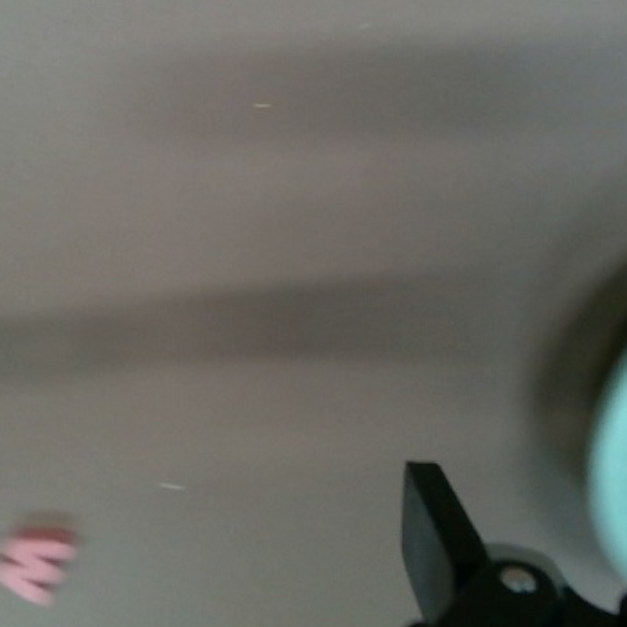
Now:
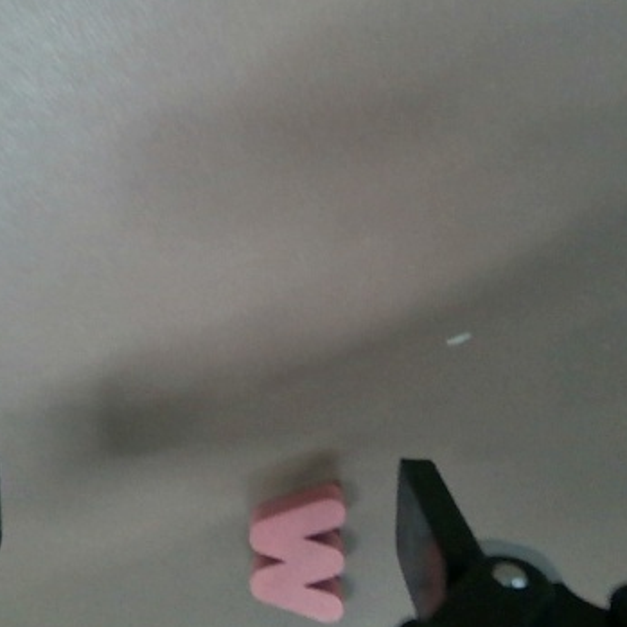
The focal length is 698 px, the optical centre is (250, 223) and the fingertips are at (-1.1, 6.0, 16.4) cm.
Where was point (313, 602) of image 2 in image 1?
[32, 592]
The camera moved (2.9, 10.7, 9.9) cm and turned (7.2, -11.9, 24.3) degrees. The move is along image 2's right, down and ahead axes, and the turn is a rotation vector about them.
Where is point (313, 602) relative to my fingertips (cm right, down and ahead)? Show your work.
Same point in image 1: (32, 592)
Lens distortion: small
With the camera's turn undone = (32, 592) rotated by (-7.2, 11.9, -24.3) degrees = (366, 734)
Disparity in y = 734 − 602 = 132 px
Pixels from centre = 734 − 223 = 511 px
Depth = (focal length × move down − pixels from centre × move ahead) ÷ disparity = (698 × 10.7 − 511 × 9.9) ÷ 132 = (7468.6 − 5058.9) ÷ 132 = 2409.7 ÷ 132 = 18.3 cm
Right of the camera = (x − centre x) × depth ÷ focal length = (313 − 250) × 18.3 ÷ 698 = 1.7 cm
Down from the camera = (y − centre y) × depth ÷ focal length = (602 − 223) × 18.3 ÷ 698 = 9.9 cm
From the fingertips = (right, down, depth) − fingertips = (1.7, 9.9, 18.3) − (-1.1, 6.0, 16.4) = (2.8, 3.9, 1.9) cm
Between the fingers? no
